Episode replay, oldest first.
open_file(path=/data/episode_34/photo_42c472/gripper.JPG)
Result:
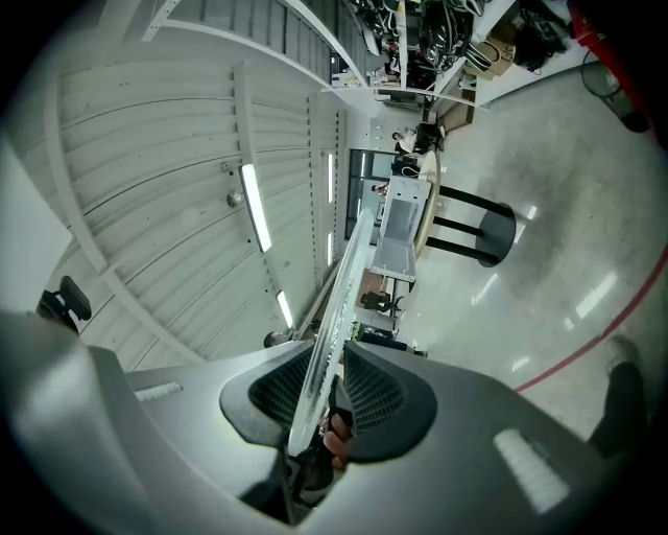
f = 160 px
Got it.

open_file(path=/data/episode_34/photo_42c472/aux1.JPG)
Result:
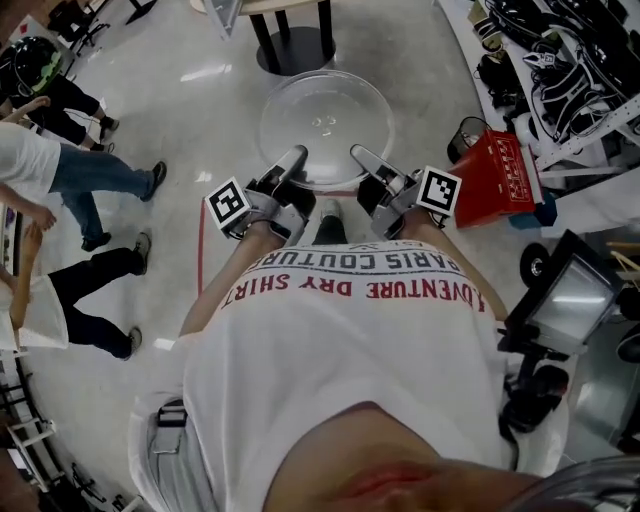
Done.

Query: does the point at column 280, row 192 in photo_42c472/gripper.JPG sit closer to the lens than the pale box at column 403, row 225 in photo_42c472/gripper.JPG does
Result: nope
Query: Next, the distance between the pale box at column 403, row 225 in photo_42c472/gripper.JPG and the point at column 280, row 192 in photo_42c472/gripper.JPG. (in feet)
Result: About 9.1 feet, straight-line.
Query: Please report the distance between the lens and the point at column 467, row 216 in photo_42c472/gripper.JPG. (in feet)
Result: I'd estimate 5.7 feet.
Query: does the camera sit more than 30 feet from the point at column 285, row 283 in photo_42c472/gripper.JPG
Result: nope
